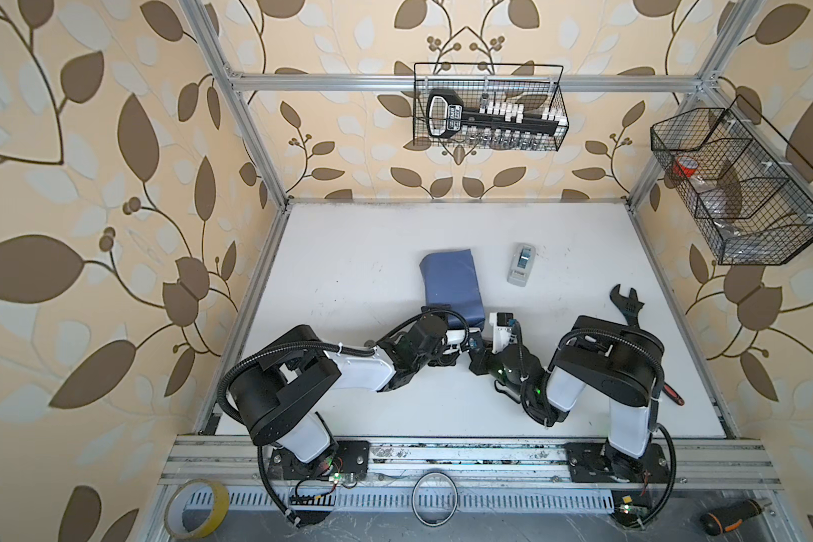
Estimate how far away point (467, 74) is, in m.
0.924
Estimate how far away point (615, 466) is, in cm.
65.5
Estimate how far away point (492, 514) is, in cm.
70.1
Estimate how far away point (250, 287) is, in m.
1.086
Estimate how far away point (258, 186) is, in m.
1.148
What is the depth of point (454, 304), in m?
0.917
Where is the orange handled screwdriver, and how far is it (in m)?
(718, 521), 0.665 m
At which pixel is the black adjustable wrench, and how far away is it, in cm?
(629, 307), 96.7 cm
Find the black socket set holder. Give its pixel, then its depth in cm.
(447, 117), 85.9 cm
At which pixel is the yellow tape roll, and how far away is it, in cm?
(220, 508), 71.4 cm
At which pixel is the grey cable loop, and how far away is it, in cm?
(454, 510), 70.2 cm
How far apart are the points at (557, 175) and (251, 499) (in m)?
1.133
